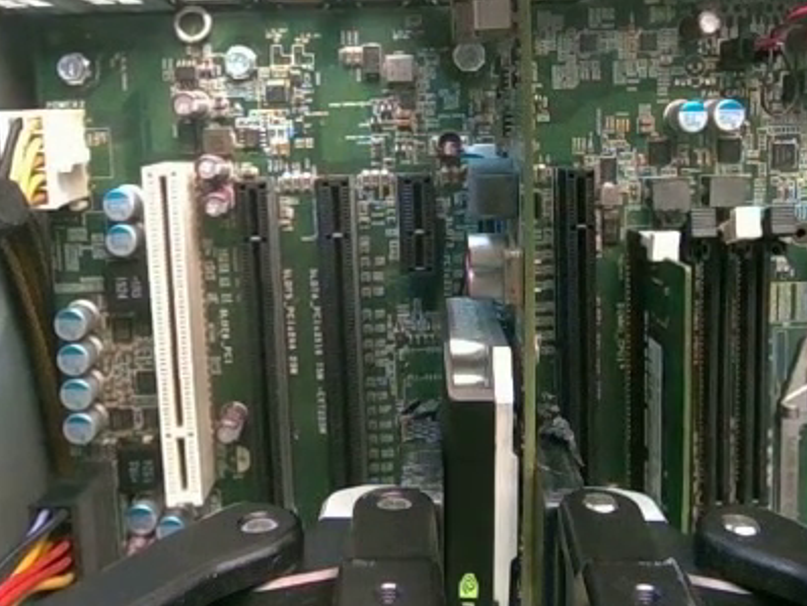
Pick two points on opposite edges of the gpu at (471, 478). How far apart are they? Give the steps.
Actual span ≈ 1.2 cm
Edges: (444, 479), (517, 477)
Apparent span = sqrt((517 - 444)^2 + (479 - 477)^2) = 73 px
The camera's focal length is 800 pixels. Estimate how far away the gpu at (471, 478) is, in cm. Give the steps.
Distance = focal length * actual span / apparent span = 800 * 1.2 / 73 = 13.2 cm
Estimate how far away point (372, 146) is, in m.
0.21
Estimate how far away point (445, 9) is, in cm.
20.5
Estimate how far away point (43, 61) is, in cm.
20.0
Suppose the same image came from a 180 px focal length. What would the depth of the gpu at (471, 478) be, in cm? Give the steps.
Distance = focal length * actual span / apparent span = 180 * 1.2 / 73 = 3.0 cm
